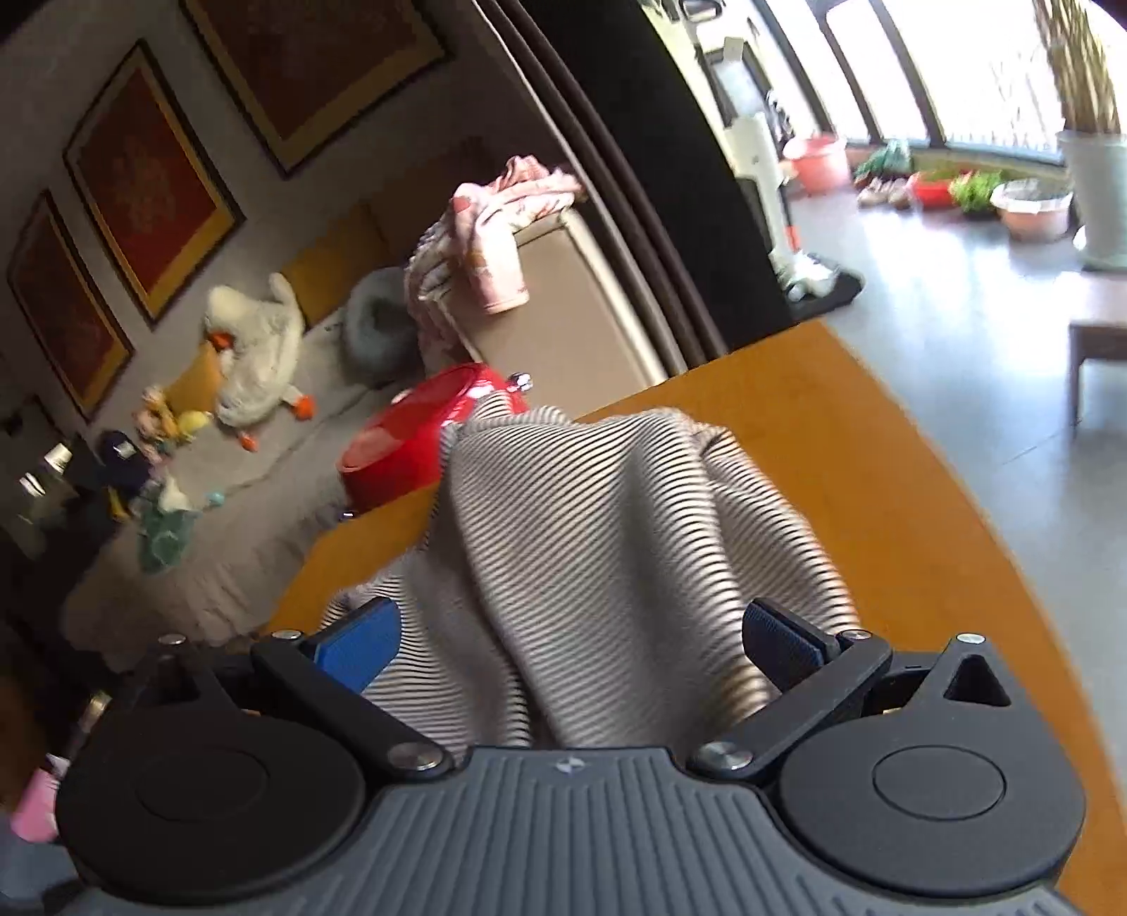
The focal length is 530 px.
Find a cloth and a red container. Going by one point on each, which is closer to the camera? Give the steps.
Cloth: pixel (471, 246), depth ≈ 69.6 cm
Red container: pixel (389, 459), depth ≈ 54.4 cm
Comparison: 54.4 < 69.6
Closer to the camera: red container
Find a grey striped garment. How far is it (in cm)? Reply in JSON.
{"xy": [577, 586], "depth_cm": 21.7}
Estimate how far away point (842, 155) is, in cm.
247.5
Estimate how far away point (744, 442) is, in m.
0.294
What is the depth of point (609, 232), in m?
0.877
